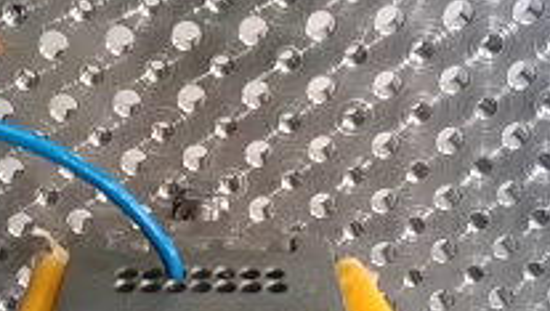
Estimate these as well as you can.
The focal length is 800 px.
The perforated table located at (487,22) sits 24.4 centimetres from the camera.
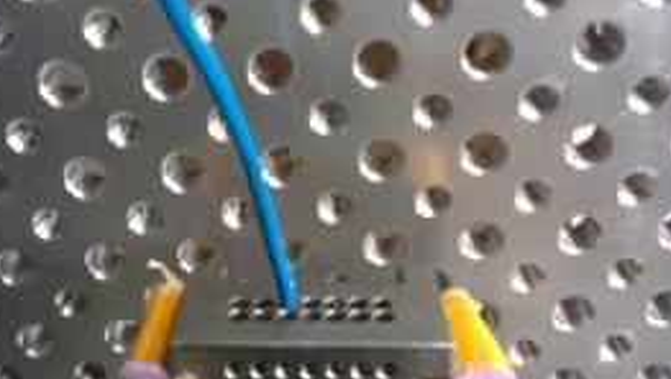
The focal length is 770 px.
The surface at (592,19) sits 14.2 centimetres from the camera.
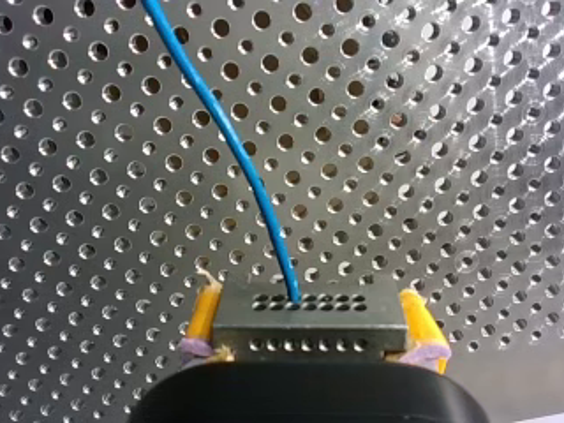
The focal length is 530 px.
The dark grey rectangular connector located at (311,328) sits 11.0 centimetres from the camera.
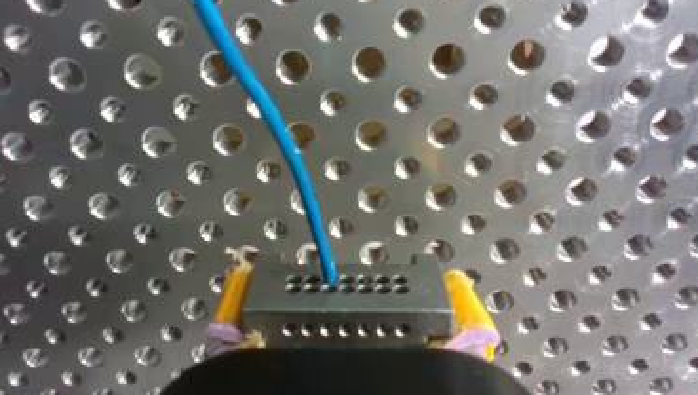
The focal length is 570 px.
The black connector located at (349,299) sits 10.6 centimetres from the camera.
